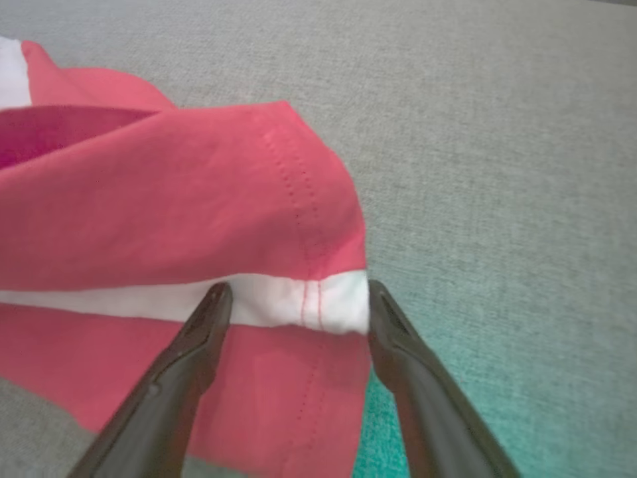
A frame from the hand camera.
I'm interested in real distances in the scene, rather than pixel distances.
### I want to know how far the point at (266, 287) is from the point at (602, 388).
4.3 inches

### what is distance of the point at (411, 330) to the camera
3.3 inches

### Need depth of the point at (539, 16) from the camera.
8.6 inches

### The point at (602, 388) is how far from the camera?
3.9 inches

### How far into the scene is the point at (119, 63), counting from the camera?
7.5 inches

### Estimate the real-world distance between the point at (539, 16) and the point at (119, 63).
10.2 inches

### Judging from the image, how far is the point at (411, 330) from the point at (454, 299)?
1.4 inches

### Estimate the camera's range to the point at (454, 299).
4.5 inches

